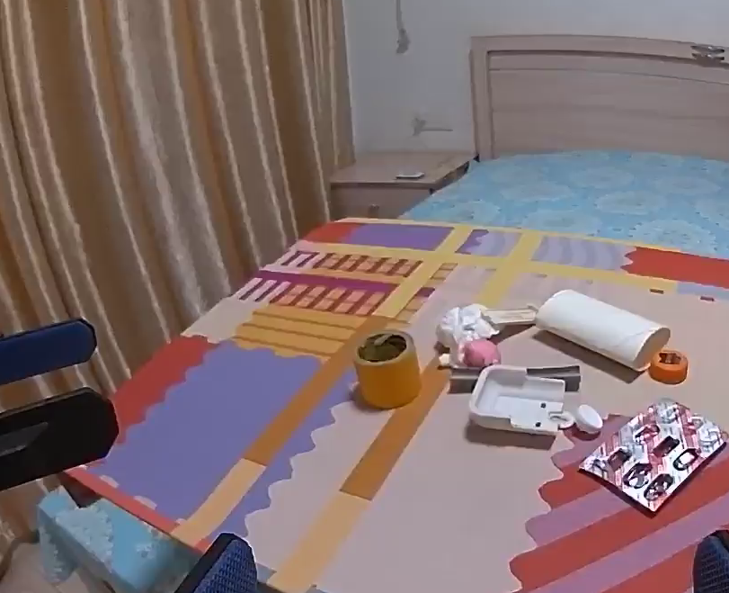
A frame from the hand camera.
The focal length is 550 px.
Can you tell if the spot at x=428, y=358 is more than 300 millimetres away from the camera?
yes
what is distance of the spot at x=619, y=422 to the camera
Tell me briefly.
I'd estimate 344 millimetres.
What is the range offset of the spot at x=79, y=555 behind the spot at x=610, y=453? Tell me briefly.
Depth difference is 445 millimetres.
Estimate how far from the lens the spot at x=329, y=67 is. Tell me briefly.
Estimated at 2169 millimetres.
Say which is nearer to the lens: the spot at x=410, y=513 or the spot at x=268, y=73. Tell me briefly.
The nearer one is the spot at x=410, y=513.
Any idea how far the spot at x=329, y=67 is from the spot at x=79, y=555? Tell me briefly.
Estimated: 1974 millimetres.
